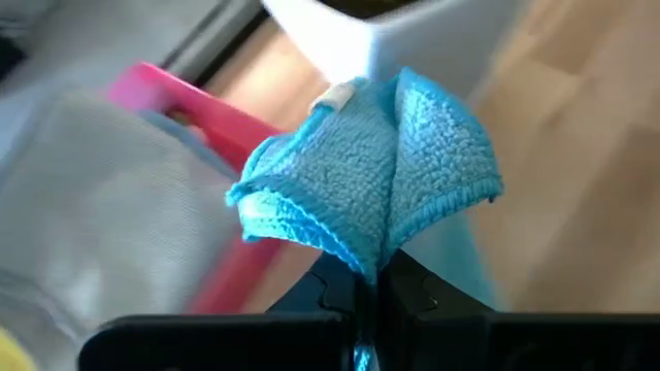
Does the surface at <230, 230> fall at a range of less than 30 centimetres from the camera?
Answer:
yes
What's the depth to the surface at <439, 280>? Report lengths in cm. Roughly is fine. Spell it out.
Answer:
seven centimetres
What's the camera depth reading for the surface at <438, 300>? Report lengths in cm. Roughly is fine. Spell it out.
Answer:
six centimetres
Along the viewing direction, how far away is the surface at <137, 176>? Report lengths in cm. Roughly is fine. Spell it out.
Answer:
twenty-two centimetres
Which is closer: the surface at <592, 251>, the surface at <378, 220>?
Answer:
the surface at <378, 220>
